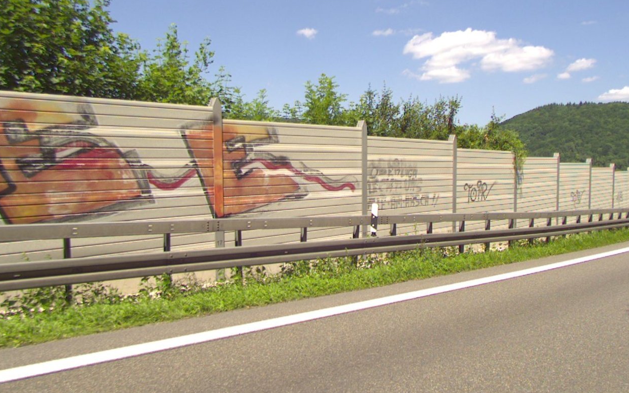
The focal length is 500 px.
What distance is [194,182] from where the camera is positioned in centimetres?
904

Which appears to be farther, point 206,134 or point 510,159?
point 510,159

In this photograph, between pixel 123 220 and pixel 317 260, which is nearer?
pixel 123 220

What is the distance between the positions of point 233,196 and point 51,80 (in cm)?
389

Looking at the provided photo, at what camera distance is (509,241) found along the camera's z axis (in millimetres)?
14386

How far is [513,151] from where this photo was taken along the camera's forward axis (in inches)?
678

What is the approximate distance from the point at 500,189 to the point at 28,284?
14.5 m

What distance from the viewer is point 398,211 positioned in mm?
12963

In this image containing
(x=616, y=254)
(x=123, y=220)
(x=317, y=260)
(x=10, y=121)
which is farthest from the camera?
(x=616, y=254)

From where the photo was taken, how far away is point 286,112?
661 inches

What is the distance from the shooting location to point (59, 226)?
6.24 meters

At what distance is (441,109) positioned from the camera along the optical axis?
59.8 ft

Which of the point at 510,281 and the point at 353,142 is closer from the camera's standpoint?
the point at 510,281

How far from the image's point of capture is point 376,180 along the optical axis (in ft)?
40.4

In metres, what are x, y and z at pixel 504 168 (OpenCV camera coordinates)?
(6.33, -0.91, 16.77)

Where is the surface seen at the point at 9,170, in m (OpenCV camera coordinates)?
(-4.36, -0.37, 7.12)

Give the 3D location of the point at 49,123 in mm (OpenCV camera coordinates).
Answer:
(-3948, -1053, 7418)

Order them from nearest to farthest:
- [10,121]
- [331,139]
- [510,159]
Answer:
[10,121] < [331,139] < [510,159]

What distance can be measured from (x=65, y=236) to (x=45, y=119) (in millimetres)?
2087

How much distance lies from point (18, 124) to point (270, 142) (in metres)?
4.49

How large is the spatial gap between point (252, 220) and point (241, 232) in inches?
63.5

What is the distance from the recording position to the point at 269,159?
10124 millimetres

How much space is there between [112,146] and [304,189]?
4.13 metres
